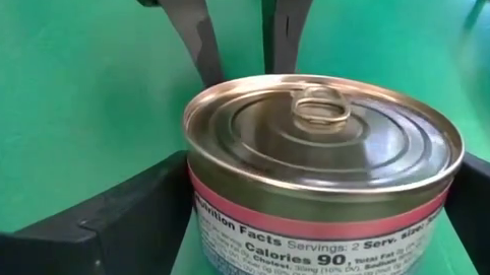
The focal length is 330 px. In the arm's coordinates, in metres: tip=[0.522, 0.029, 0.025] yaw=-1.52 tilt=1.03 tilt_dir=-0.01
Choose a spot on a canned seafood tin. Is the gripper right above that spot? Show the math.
Canned seafood tin: at (323, 156)
Spot straight below the gripper: (316, 162)
Offset right in the picture ≈ -0.004 m
Offset up in the picture ≈ -0.013 m
Picture right, in the arm's axes = (cos(yaw), sin(yaw)) = (cos(-1.52), sin(-1.52)) = (0.051, -0.999)
Picture up, in the arm's axes = (-sin(yaw), cos(yaw)) = (0.999, 0.051)
Move = offset right × picture right + offset up × picture up = -0.004 × (0.051, -0.999) + (-0.013) × (0.999, 0.051) = (-0.013, 0.003) m
Target = tip + move = (0.522, 0.029) + (-0.013, 0.003) = (0.509, 0.032) m
Distance to move = √((-0.013)² + 0.003²) = 0.013 m
Lined up (within 0.02 m)? 0.013 < 0.02, so yes
